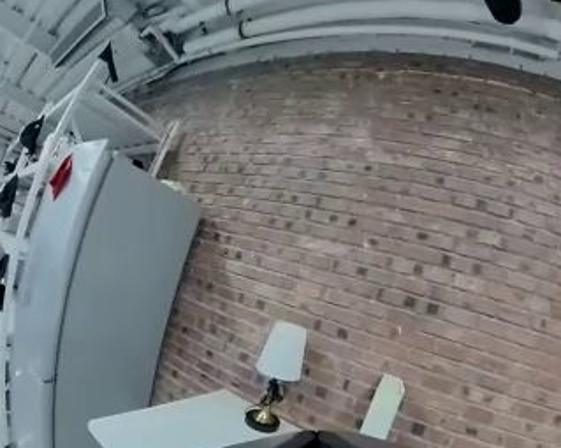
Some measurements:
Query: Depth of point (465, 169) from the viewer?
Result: About 90.1 cm from the camera.
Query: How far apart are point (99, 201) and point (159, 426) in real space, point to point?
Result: Somewhere around 76.5 cm.
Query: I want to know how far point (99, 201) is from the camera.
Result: Looks like 89.1 cm.
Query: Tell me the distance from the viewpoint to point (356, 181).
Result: It's roughly 108.5 cm from the lens.
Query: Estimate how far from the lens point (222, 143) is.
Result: About 155.9 cm.
